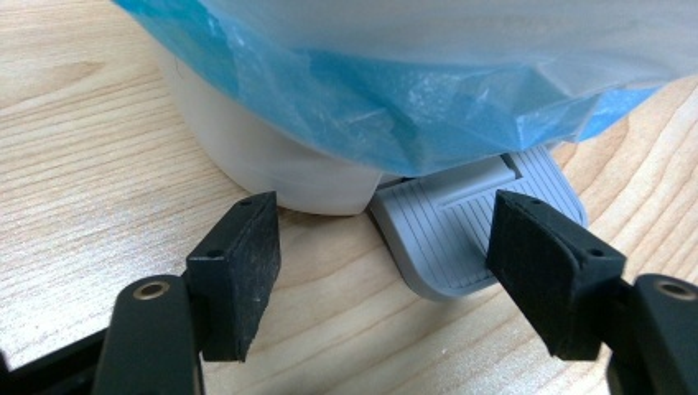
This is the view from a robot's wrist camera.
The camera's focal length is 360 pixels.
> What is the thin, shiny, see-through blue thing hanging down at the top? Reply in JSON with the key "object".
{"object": "plastic bag"}
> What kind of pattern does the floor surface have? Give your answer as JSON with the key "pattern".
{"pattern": "wood grain"}
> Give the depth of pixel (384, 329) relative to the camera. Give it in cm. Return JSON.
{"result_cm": 10.2}
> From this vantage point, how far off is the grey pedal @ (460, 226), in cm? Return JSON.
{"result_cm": 11.1}
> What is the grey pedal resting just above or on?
The wood-look floor
